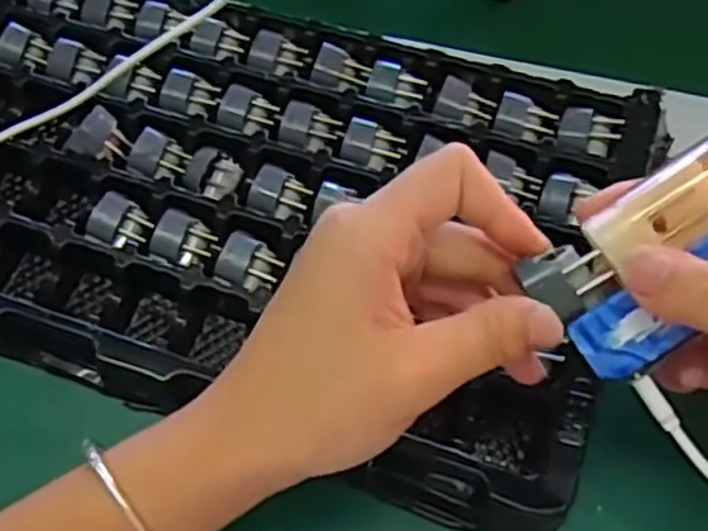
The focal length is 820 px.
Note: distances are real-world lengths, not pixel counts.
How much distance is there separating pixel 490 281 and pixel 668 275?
0.060 metres

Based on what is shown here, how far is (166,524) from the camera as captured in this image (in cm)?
27.1

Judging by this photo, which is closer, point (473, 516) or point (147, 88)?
point (473, 516)

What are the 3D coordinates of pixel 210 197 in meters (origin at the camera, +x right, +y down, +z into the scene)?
(-0.067, -0.032, 0.381)

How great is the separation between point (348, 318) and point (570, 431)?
0.379ft

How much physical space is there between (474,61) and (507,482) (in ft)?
0.664

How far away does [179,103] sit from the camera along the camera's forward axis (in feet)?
1.336

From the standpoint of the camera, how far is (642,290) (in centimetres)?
24.8

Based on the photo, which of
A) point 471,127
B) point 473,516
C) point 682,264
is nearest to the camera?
point 682,264

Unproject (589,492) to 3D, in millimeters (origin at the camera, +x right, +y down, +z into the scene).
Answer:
(97, 93, 340)

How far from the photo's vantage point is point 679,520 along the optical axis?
331 millimetres

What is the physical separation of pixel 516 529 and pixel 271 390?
0.134 m

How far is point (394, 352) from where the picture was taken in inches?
10.17

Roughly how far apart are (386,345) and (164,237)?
15.6 cm

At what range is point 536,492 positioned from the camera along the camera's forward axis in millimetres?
308

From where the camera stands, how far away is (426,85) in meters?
0.407

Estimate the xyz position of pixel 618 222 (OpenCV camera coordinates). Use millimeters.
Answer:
(85, -14, 264)

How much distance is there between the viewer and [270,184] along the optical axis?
380 mm

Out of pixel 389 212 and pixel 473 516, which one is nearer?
pixel 389 212

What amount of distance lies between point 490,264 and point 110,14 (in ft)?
0.895

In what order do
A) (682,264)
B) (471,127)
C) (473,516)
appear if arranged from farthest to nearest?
(471,127), (473,516), (682,264)

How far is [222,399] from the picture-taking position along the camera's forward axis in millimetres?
273

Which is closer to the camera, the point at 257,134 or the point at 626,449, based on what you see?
the point at 626,449
